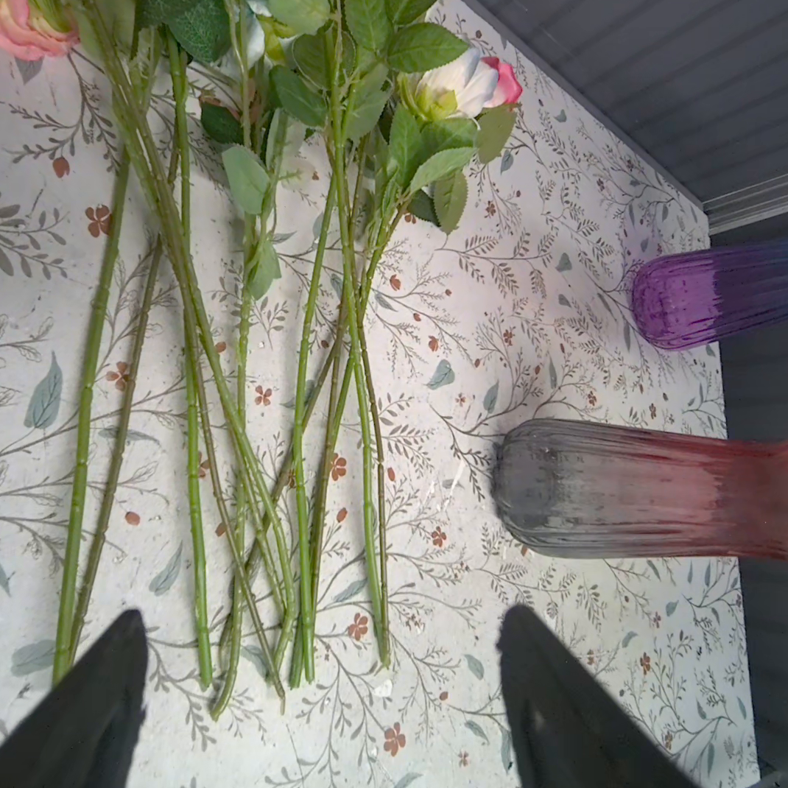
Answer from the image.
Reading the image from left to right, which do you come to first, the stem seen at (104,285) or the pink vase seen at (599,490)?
the stem

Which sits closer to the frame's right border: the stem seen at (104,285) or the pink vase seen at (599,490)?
the pink vase

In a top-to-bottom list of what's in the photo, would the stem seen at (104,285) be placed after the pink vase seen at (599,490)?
no

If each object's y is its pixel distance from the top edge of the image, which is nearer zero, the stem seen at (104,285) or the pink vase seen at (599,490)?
the stem

